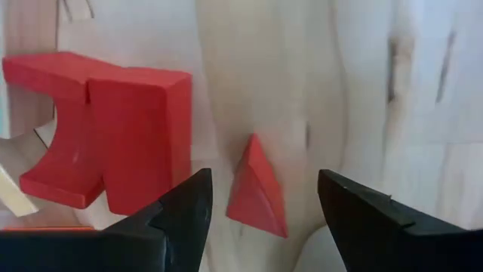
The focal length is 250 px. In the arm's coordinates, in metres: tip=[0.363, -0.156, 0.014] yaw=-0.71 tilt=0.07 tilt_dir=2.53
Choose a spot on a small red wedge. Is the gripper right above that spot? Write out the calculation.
Small red wedge: at (256, 188)
Where the gripper would land: (268, 172)
Error right in the image ≈ -0.005 m
Error up in the image ≈ -0.004 m
Image right, in the arm's axes = (cos(yaw), sin(yaw)) = (cos(-0.71), sin(-0.71)) = (0.758, -0.652)
Image up, in the arm's axes = (-sin(yaw), cos(yaw)) = (0.652, 0.758)
Move = error right × image right + error up × image up = -0.005 × (0.758, -0.652) + (-0.004) × (0.652, 0.758) = (-0.006, 0.000) m
Goal = tip + move = (0.363, -0.156) + (-0.006, 0.000) = (0.357, -0.156) m
Length of the move = √((-0.006)² + 0.000²) = 0.006 m
Lined up (within 0.02 m)? 0.006 < 0.02, so yes
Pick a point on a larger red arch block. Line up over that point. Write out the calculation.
Larger red arch block: at (106, 132)
Where the gripper would land: (268, 172)
Error right in the image ≈ -0.063 m
Error up in the image ≈ 0.025 m
Image right, in the arm's axes = (cos(yaw), sin(yaw)) = (cos(-0.71), sin(-0.71)) = (0.758, -0.652)
Image up, in the arm's axes = (-sin(yaw), cos(yaw)) = (0.652, 0.758)
Move = error right × image right + error up × image up = -0.063 × (0.758, -0.652) + 0.025 × (0.652, 0.758) = (-0.031, 0.060) m
Goal = tip + move = (0.363, -0.156) + (-0.031, 0.060) = (0.332, -0.096) m
Length of the move = √((-0.031)² + 0.060²) = 0.068 m
Lined up before moving (within 0.02 m)? 0.068 ≥ 0.02, so no
